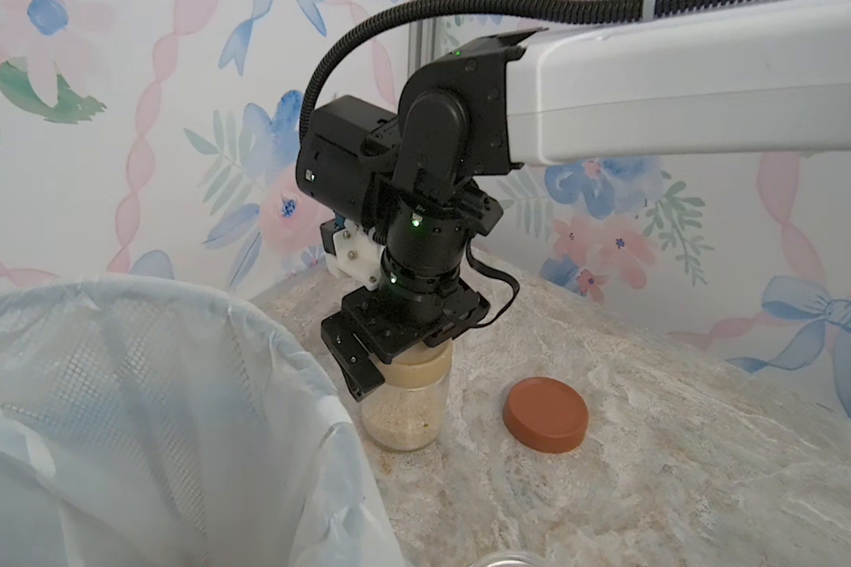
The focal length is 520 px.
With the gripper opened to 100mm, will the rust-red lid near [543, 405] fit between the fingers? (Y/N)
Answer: Y
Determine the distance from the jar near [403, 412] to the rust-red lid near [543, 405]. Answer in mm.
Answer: 151
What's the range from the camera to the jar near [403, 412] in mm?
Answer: 479
